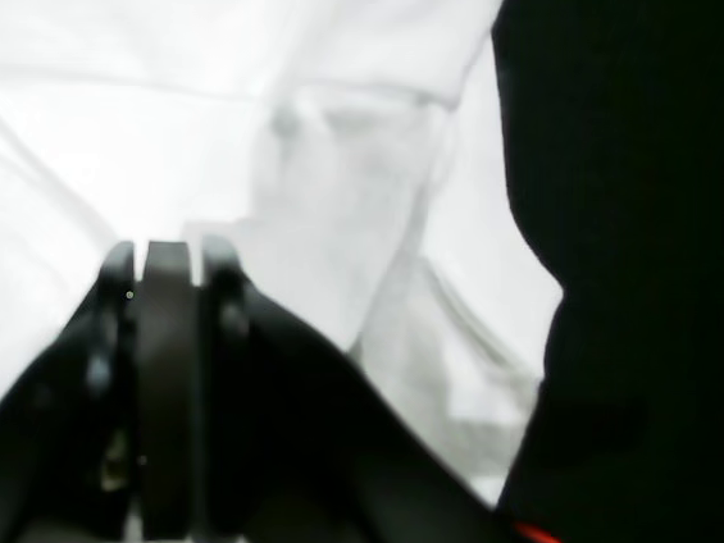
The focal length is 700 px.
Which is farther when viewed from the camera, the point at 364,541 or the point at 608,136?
the point at 608,136

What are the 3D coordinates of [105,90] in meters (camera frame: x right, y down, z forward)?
(-0.067, -0.049, 0.179)

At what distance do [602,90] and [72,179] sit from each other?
0.149 m

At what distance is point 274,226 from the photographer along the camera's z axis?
0.606 ft

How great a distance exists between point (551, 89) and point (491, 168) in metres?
0.028

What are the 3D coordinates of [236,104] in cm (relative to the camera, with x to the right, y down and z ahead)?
(-3.4, -4.5, 18.7)

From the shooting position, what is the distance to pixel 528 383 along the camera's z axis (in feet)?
0.711

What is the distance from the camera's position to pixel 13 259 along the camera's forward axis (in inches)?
6.43

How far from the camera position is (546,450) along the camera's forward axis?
220 mm

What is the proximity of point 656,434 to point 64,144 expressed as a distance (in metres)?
0.189

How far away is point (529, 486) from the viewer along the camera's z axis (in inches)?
8.61

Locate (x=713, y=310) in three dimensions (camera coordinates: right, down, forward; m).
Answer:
(0.098, 0.012, 0.235)

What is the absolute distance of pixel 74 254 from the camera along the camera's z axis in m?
0.165

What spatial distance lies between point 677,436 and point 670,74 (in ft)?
0.342

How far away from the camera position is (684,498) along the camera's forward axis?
23.5 cm

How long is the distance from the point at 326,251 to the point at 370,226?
0.046 feet

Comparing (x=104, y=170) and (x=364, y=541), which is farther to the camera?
(x=104, y=170)

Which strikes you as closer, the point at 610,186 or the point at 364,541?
the point at 364,541

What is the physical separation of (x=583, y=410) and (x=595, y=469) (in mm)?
18

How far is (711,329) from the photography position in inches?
9.25

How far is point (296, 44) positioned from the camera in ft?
0.625
